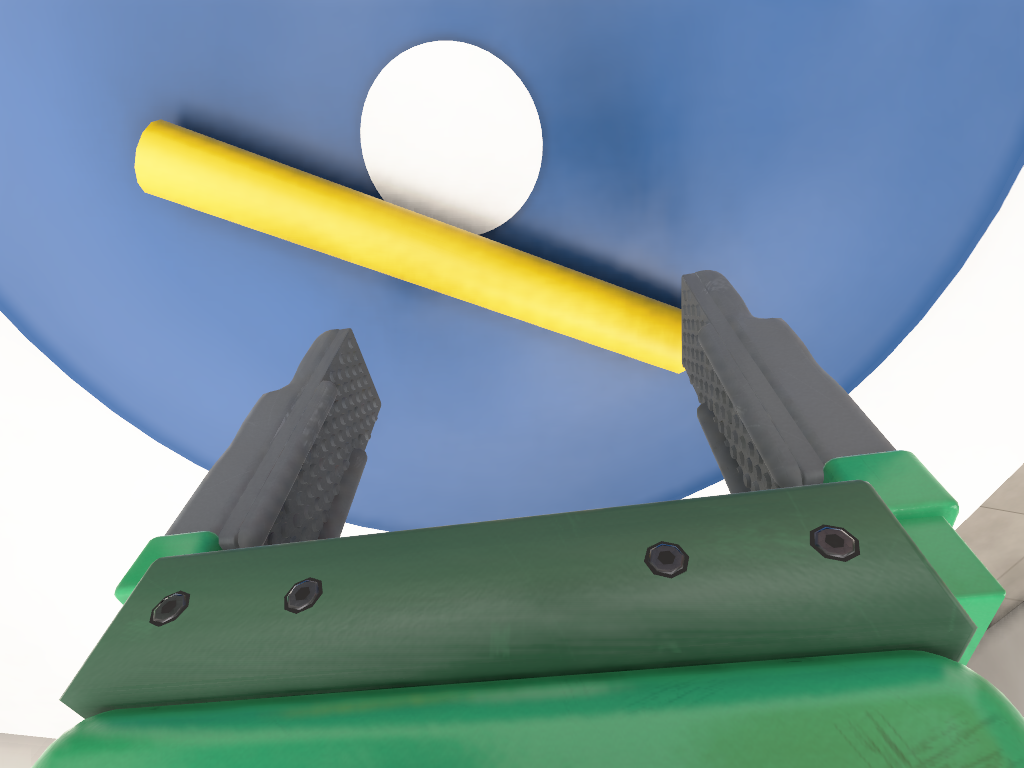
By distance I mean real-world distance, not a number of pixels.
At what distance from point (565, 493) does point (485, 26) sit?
17.2cm

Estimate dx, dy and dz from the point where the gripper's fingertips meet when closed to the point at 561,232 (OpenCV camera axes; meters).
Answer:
(0.015, -0.040, 0.027)

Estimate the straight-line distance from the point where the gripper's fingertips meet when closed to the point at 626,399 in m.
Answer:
0.077

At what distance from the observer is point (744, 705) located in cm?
4.6

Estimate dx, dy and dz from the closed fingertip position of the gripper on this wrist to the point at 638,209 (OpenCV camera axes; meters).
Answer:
(0.040, -0.046, 0.022)

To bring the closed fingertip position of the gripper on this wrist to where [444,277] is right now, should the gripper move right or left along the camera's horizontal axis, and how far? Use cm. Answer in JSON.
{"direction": "left", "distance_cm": 2.3}

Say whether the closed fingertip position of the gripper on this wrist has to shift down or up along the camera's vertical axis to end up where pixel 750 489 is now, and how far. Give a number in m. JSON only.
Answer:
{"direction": "down", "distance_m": 0.032}

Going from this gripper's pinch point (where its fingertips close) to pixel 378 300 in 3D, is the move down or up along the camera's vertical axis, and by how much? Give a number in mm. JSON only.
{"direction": "up", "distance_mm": 19}

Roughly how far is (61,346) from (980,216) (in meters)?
0.302

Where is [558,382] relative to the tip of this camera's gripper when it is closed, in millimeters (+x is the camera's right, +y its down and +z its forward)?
(17, 11, 60)

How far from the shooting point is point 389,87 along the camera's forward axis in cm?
15.5

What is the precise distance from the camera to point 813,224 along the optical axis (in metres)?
0.171

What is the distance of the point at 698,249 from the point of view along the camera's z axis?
181 mm

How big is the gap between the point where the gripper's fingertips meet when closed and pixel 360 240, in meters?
0.058

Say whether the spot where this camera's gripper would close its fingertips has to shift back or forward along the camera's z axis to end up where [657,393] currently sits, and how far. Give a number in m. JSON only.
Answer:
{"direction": "forward", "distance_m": 0.057}

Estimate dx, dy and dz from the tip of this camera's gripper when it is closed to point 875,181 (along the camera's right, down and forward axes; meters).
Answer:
(0.108, -0.050, 0.007)

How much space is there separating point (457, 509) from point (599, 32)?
18.4cm

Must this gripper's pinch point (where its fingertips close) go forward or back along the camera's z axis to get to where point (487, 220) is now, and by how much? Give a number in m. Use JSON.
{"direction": "forward", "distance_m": 0.023}

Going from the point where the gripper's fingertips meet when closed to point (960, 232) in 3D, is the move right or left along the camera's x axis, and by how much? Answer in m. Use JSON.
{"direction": "right", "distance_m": 0.133}

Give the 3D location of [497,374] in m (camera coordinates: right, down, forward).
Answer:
(-0.006, -0.004, 0.212)
